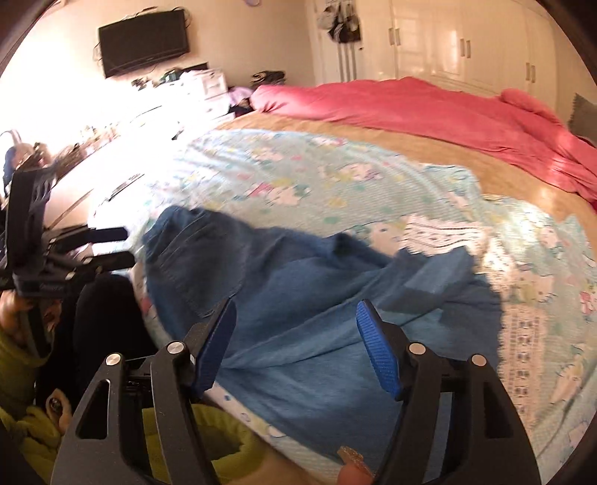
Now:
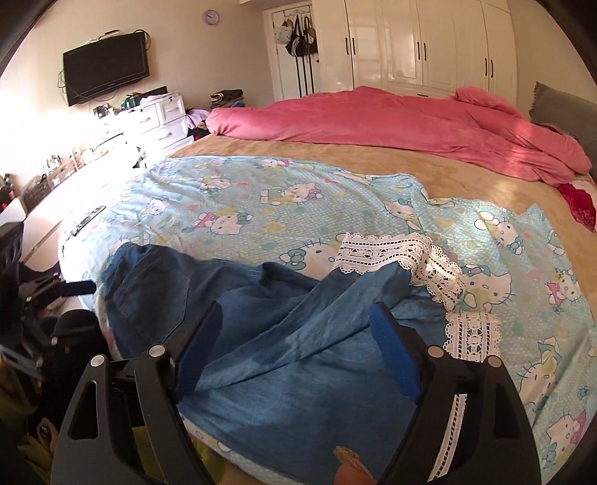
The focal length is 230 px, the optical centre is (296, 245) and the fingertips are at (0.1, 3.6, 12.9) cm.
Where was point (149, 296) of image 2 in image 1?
[201, 262]
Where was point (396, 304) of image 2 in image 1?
[461, 288]
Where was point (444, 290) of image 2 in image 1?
[499, 281]
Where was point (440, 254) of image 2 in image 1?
[498, 245]
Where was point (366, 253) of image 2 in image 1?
[433, 236]
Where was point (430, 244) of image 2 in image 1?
[490, 235]
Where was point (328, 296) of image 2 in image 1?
[403, 273]
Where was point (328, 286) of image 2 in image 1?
[402, 264]
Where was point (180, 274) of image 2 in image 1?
[237, 241]
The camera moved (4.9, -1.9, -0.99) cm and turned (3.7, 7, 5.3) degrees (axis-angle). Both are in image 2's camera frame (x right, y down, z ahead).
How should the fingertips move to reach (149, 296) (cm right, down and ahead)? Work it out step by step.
Match in image 1: (201, 262)
Lens distortion: too large to triangulate
Depth ≈ 24.4 cm
Right of the camera ≈ -18.6 cm
Down from the camera ≈ 6.5 cm
From the fingertips = (right, down, depth) - fingertips = (-18.6, 6.5, 24.4) - (0.1, 3.6, 12.9) = (-18.7, 2.9, 11.5) cm
Is that point where the fingertips would close? no
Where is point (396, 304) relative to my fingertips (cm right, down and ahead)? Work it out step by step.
Match in image 1: (461, 288)
Lens distortion: too large to triangulate
Depth ≈ 22.0 cm
Right of the camera ≈ 10.6 cm
Down from the camera ≈ 6.2 cm
From the fingertips = (right, down, depth) - fingertips = (10.6, 6.2, 22.0) - (0.1, 3.6, 12.9) = (10.5, 2.6, 9.1) cm
Is that point where the fingertips would close? no
